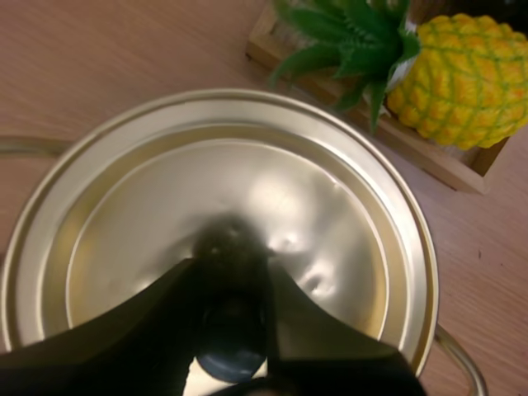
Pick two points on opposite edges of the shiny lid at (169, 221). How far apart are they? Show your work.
Physical span ≈ 16.2 cm
Opposite edges: (22, 212), (430, 238)
Apparent span = √((430 − 22)² + (238 − 212)²) = 409 px
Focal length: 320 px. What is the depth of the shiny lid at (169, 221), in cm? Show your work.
Depth = focal length × physical span / apparent span = 320 × 16.2 / 409 = 12.7 cm
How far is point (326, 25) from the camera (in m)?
0.133
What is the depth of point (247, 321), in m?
0.109
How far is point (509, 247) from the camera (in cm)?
21.7
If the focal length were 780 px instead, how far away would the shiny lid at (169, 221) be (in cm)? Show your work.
Depth = focal length × physical span / apparent span = 780 × 16.2 / 409 = 30.9 cm
